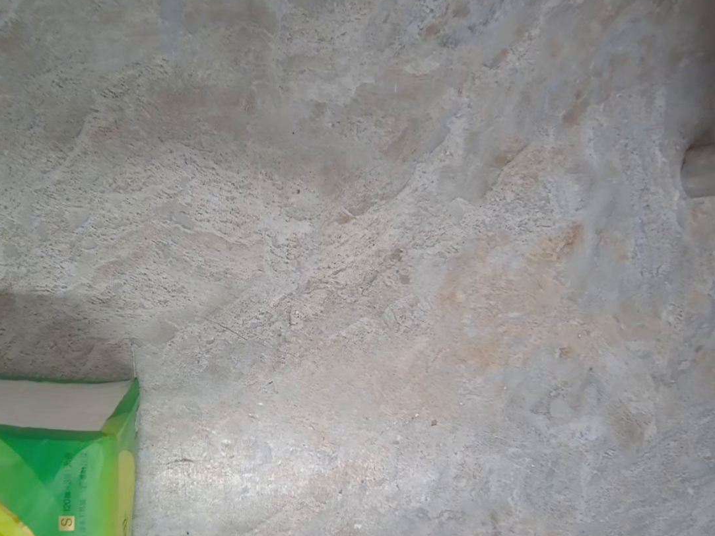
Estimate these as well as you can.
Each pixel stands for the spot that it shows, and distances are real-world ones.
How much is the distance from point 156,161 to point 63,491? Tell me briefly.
roughly 5.5 inches
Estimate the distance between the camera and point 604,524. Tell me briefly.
I'd say 11.9 inches.
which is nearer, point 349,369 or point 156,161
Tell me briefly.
Point 156,161, I think.
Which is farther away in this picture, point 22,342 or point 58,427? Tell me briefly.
I'd go with point 22,342.
